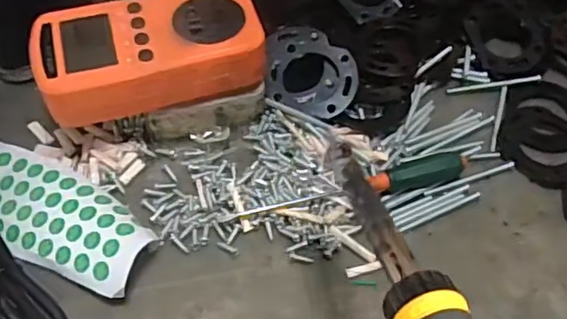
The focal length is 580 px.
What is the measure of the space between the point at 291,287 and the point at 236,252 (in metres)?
0.037

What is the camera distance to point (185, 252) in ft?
1.072

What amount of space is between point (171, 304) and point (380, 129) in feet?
0.549

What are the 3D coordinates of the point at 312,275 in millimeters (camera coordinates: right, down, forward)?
(16, 65, 322)

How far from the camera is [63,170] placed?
1.135ft

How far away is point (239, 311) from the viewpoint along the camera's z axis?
309mm

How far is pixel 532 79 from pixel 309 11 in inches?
6.53

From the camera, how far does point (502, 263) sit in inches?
12.93

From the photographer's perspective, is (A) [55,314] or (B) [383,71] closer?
(A) [55,314]

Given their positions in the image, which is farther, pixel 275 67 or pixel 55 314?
pixel 275 67

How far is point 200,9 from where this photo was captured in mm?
348

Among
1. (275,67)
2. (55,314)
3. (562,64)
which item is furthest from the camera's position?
(562,64)

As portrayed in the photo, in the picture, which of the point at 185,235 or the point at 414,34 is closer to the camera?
the point at 185,235

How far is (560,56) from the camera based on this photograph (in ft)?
1.363

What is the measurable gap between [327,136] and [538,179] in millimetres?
132

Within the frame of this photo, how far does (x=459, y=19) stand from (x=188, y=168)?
0.220 meters

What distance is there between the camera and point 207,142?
1.215ft

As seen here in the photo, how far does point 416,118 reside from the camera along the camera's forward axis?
37.9 cm

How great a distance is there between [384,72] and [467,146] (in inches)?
2.95

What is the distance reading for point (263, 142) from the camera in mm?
372

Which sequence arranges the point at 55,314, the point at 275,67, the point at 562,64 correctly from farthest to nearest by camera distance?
the point at 562,64 > the point at 275,67 > the point at 55,314

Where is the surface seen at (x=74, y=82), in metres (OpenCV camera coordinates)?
(-0.113, -0.041, 0.316)

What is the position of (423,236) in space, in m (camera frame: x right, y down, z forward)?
(0.082, 0.045, 0.338)
